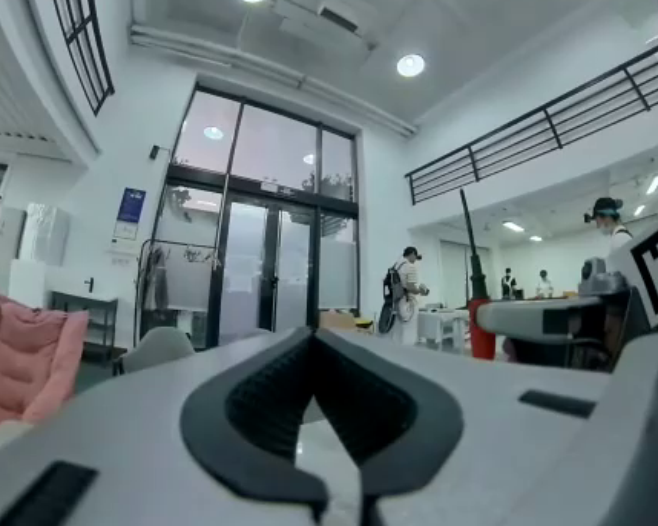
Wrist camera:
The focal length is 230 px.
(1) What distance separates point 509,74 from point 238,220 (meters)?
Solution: 5.624 m
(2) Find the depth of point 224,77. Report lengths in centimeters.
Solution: 290.3 cm
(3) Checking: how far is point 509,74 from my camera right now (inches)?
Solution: 111.8 in
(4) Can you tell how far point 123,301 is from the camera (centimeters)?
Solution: 226.8 cm
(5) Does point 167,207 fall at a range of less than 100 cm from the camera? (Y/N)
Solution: N
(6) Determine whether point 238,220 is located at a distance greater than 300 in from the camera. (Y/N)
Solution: N
